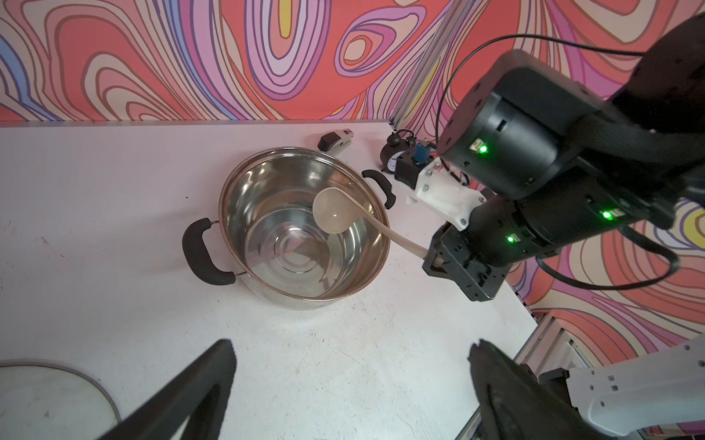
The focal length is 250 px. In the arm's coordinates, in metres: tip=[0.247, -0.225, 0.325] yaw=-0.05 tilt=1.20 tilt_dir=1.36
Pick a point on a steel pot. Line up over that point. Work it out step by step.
Steel pot: at (307, 268)
Going straight down, the gripper lands at: (260, 412)
Error right in the picture ≈ 0.035 m
Error up in the picture ≈ 0.198 m
Picture right, in the arm's axes = (cos(yaw), sin(yaw)) = (cos(-0.05), sin(-0.05)) = (0.999, -0.050)
Picture up, in the arm's axes = (-sin(yaw), cos(yaw)) = (0.050, 0.999)
Move = error right * picture right + error up * picture up = 0.035 * (0.999, -0.050) + 0.198 * (0.050, 0.999) = (0.045, 0.196) m
New position = tip + move = (0.247, -0.225) + (0.045, 0.196) = (0.292, -0.029) m
Distance to move = sqrt(0.045^2 + 0.196^2) = 0.201 m
Already lined up (within 0.02 m)? 0.201 >= 0.02, so no
